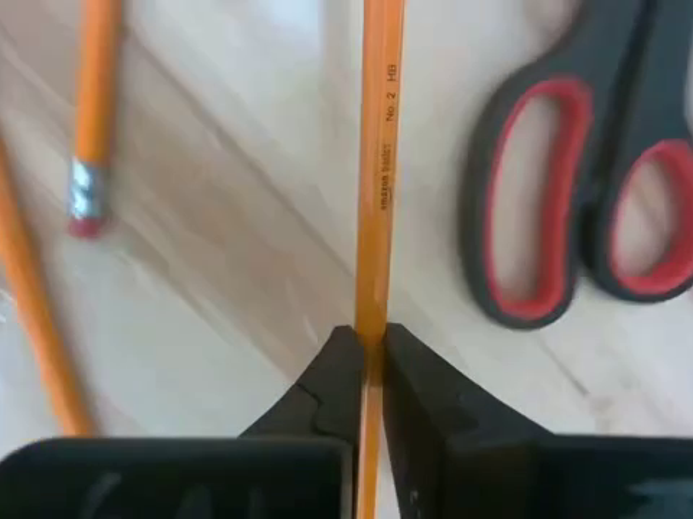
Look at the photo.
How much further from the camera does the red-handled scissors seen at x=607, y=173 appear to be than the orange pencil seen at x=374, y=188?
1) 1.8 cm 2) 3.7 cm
2)

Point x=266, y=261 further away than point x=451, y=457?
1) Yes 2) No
1)

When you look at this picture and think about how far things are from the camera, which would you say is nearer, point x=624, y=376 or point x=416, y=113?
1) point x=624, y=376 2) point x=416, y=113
2)

